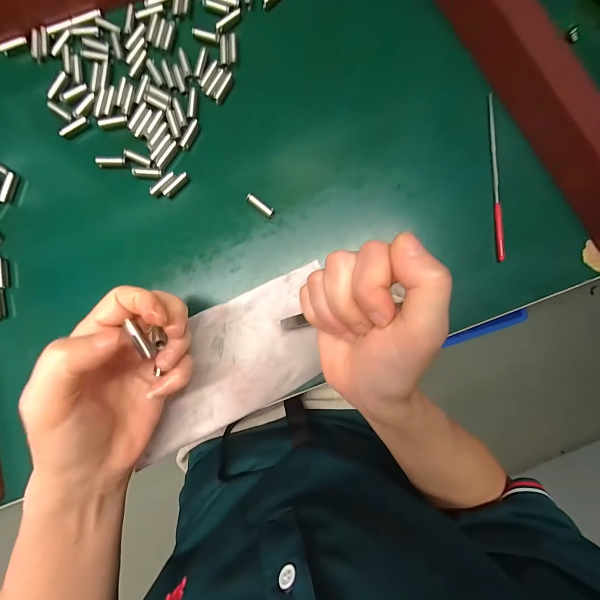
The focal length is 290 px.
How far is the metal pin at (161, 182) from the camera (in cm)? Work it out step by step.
Edge pixels: (151, 195), (173, 173)
Actual span ≈ 2.6 cm
Apparent span = √((173 - 151)² + (195 - 173)²) = 31 px
Distance = focal length · actual span / apparent span = 290 · 2.6 / 31 = 24.3 cm
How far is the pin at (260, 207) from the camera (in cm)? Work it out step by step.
Edge pixels: (246, 196), (273, 215)
Actual span ≈ 2.7 cm
Apparent span = √((273 - 246)² + (215 - 196)²) = 33 px
Distance = focal length · actual span / apparent span = 290 · 2.7 / 33 = 23.7 cm
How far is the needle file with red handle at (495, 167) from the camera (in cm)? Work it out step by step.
Edge pixels: (489, 92), (501, 261)
Actual span ≈ 13.5 cm
Apparent span = √((501 - 489)² + (261 - 92)²) = 169 px
Distance = focal length · actual span / apparent span = 290 · 13.5 / 169 = 23.2 cm
